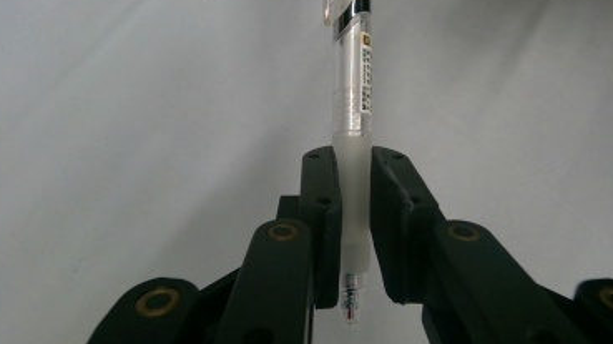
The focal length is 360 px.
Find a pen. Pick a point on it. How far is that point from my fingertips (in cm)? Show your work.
Where the fingertips would meet: at (359, 181), depth ≈ 11.2 cm
Pen: at (353, 142), depth ≈ 9.8 cm
Forward = object depth - fingertip depth = 9.8 - 11.2 = -1.4 cm
Right of the fingertips ≈ -0.3 cm
Down from the fingertips ≈ -1.1 cm
Distance = √(forward² + right² + down²) = √((-1.4)² + (-0.3)² + (-1.1)²) = 1.8 cm
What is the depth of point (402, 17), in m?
0.166
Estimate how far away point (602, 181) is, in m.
0.179
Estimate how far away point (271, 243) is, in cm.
7.0
